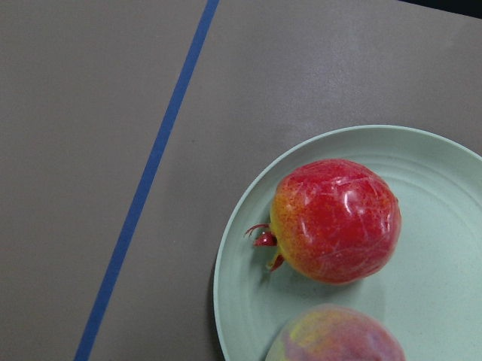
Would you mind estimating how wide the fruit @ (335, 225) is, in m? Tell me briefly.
My estimate is 0.076 metres.
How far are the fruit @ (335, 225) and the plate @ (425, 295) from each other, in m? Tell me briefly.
Straight line: 0.109 metres.
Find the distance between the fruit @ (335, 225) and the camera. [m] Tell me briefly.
Around 0.191 metres.
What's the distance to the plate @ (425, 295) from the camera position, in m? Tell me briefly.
0.243 metres.
